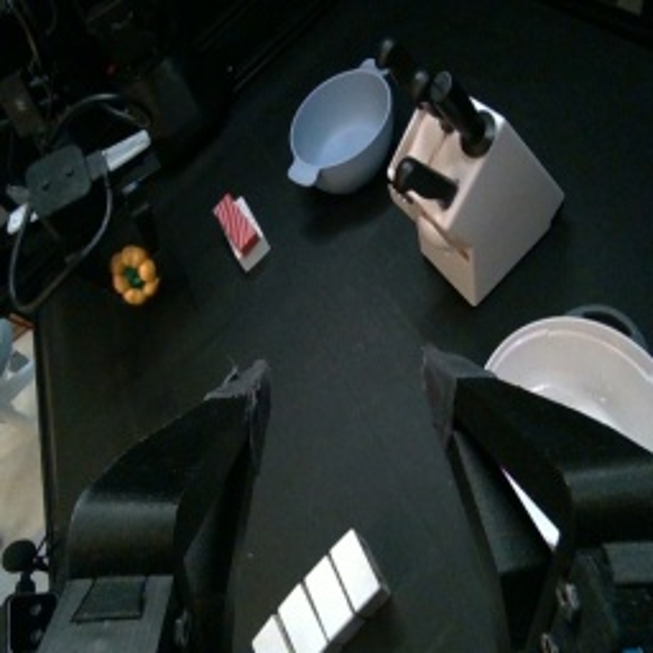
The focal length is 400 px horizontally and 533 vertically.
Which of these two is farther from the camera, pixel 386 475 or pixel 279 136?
pixel 279 136

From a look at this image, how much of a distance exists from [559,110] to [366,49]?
293 mm

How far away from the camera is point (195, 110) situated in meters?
0.602

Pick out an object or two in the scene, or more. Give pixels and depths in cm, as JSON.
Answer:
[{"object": "knife block", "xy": [480, 179], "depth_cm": 27.3}, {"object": "white bowl", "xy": [593, 383], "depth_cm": 28.0}, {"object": "pale blue bowl", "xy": [340, 123], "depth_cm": 50.2}, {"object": "table", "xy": [332, 383], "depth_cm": 37.8}]

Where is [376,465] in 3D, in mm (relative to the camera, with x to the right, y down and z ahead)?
(40, 88, 333)

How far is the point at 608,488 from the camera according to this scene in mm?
71

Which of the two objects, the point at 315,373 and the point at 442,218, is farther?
the point at 315,373

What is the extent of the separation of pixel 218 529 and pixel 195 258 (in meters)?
0.456

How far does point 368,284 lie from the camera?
0.413 metres

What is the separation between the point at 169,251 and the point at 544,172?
18.09 inches

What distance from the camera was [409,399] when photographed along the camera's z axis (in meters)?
0.347

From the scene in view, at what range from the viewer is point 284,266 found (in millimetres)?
464

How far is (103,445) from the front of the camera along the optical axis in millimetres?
445

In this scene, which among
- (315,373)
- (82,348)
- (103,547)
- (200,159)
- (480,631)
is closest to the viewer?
(103,547)

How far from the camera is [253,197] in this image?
1.769ft

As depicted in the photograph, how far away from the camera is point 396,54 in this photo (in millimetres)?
251

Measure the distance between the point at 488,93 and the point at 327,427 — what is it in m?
0.350

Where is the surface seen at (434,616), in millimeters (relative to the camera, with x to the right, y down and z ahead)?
(74, 152, 276)
